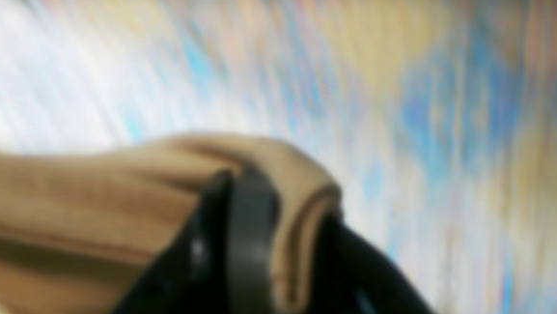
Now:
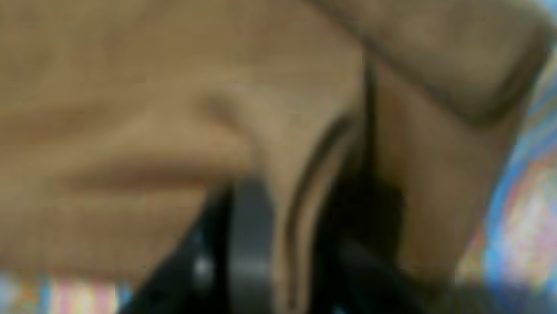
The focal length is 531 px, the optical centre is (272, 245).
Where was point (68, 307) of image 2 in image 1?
out of view
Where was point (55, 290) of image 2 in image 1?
out of view
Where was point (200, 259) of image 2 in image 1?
on the gripper
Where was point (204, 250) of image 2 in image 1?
on the gripper
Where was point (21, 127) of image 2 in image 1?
out of view
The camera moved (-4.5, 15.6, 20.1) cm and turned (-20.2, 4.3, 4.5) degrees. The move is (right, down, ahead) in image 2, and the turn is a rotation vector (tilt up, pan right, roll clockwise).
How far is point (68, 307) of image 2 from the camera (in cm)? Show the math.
In image 1: out of view, so can't triangulate
Depth ≈ 17.4 cm
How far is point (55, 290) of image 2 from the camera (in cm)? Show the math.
In image 1: out of view, so can't triangulate
Depth ≈ 17.4 cm
